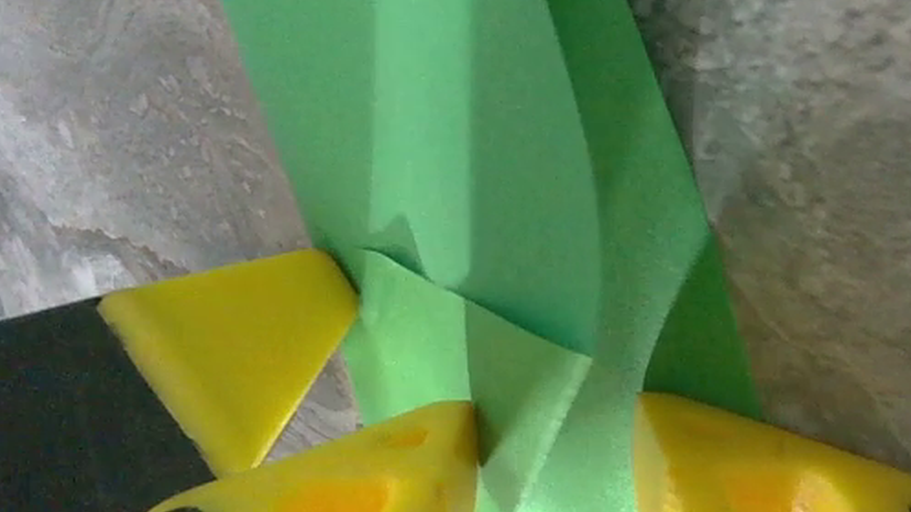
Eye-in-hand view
> In your own frame, how far and which ways do you need to move to touch the sheet located at (437, 50)?
A. left by 2 centimeters, down by 5 centimeters, forward by 2 centimeters
B. left by 2 centimeters, up by 5 centimeters, forward by 2 centimeters
B.
